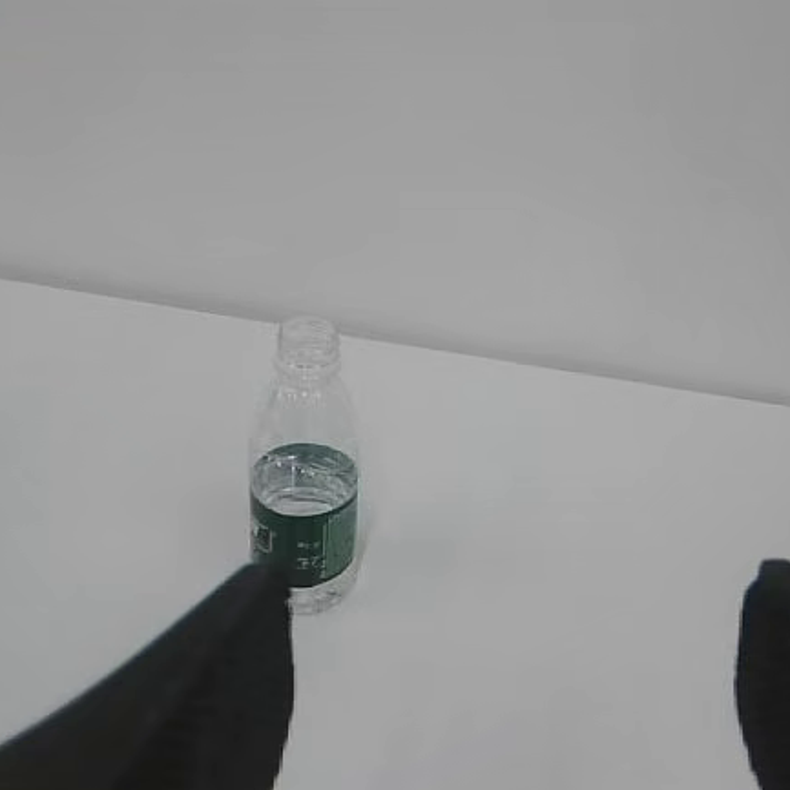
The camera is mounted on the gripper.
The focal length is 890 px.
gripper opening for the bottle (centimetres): 5.4
